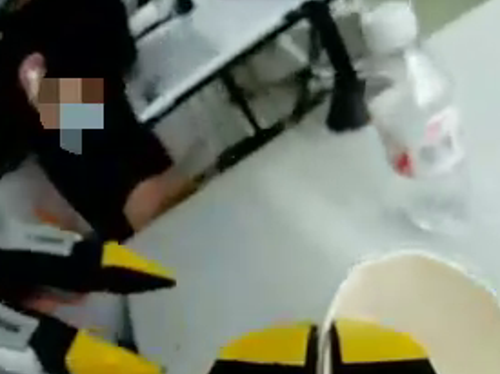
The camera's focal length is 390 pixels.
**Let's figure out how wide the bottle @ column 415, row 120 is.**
0.053 m

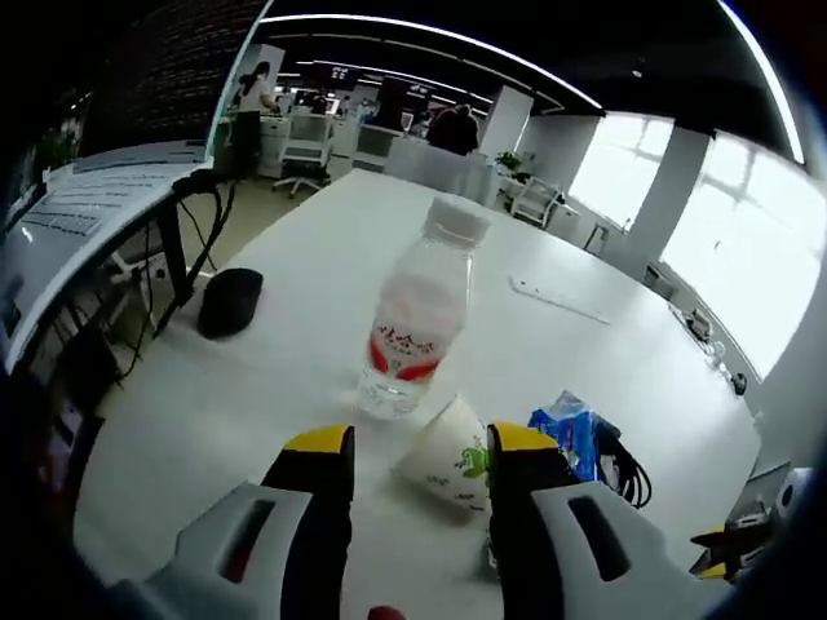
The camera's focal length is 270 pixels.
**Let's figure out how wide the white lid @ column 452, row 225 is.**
0.018 m

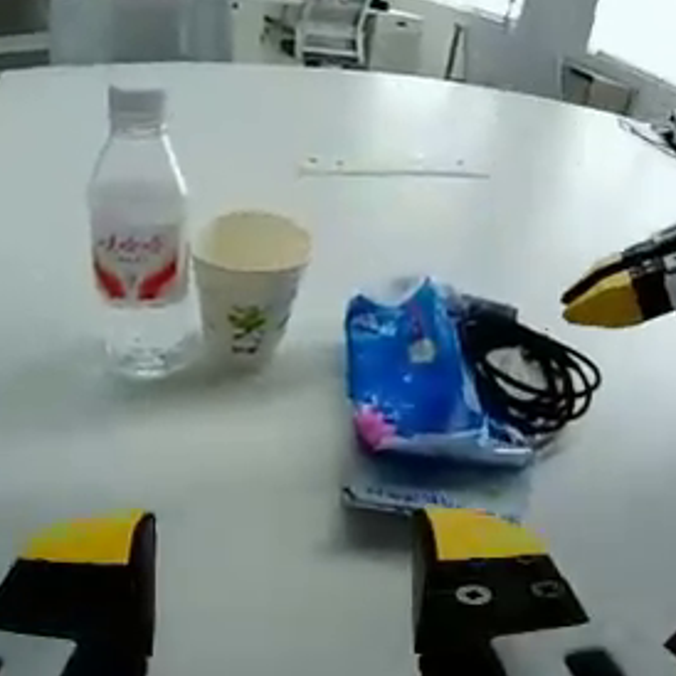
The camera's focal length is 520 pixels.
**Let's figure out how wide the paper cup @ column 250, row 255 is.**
0.056 m

